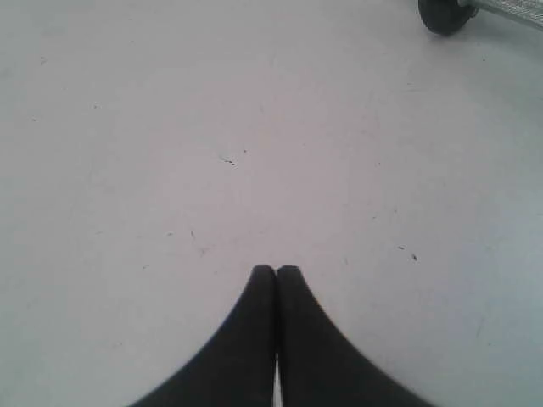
* **lateral gap from the gripper to the dumbbell bar at pixel (444, 16) (meters; count right as positive):** +0.166
* **sensor-to-dumbbell bar at pixel (444, 16) distance (meters):** 0.406
* **the dumbbell bar at pixel (444, 16) offset above or below gripper aim (wrist camera) (meters; positive means down):** -0.081
